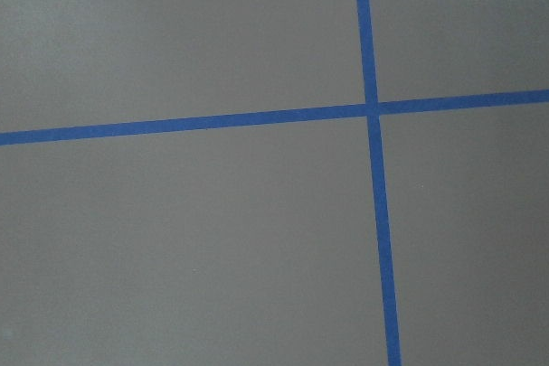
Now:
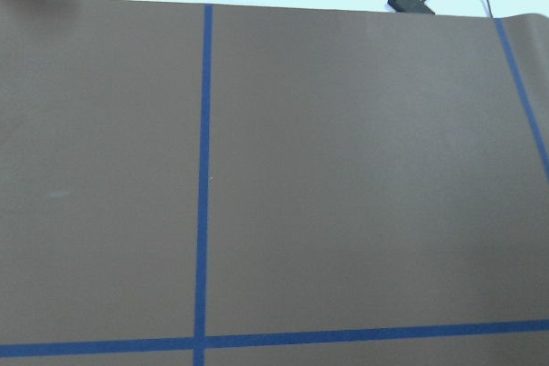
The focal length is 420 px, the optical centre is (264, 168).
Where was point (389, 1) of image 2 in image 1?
out of view
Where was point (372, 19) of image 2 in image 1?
out of view
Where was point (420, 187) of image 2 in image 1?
out of view
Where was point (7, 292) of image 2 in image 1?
[154, 67]
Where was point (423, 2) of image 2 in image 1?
out of view
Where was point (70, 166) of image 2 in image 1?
out of view
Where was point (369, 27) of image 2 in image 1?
out of view
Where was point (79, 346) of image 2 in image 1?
[242, 119]
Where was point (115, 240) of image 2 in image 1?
[260, 1]
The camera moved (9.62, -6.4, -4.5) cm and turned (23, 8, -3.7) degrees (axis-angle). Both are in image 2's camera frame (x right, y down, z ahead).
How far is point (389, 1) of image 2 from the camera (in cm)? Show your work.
In image 1: out of view, so can't triangulate
Estimated depth ~ 71.1 cm
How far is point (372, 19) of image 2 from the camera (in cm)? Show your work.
In image 1: out of view, so can't triangulate
Estimated depth ~ 55.7 cm
